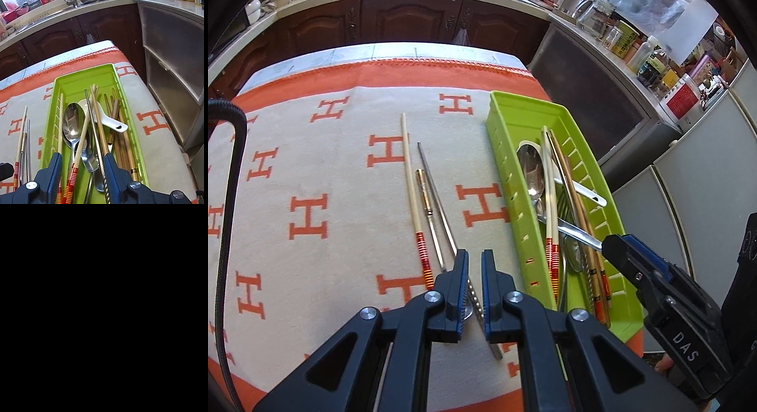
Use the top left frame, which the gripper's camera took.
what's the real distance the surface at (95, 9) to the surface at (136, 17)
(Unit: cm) 26 cm
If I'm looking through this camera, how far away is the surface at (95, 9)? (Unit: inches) 29 in
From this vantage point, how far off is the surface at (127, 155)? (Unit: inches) 7 in
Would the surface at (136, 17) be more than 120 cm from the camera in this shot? no
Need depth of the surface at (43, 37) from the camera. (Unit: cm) 79 cm
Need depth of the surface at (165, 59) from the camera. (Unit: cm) 70 cm
